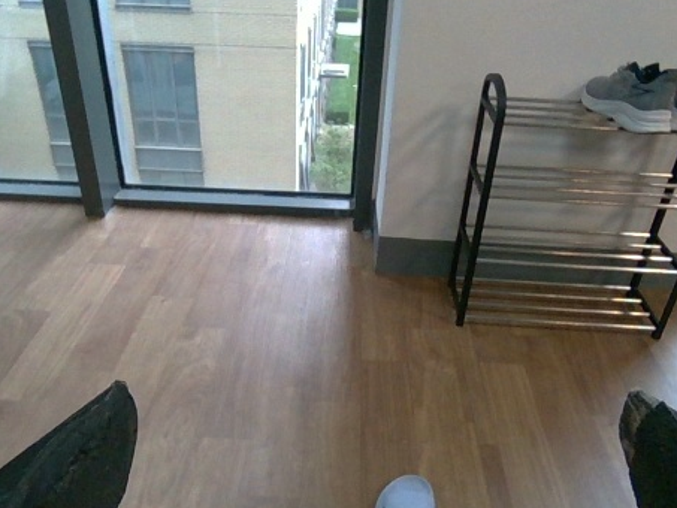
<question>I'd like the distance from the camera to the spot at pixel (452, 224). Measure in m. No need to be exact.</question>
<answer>1.4 m</answer>
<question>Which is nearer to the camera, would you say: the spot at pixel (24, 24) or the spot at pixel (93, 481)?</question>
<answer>the spot at pixel (93, 481)</answer>
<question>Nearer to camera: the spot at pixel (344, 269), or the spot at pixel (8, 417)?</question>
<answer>the spot at pixel (8, 417)</answer>
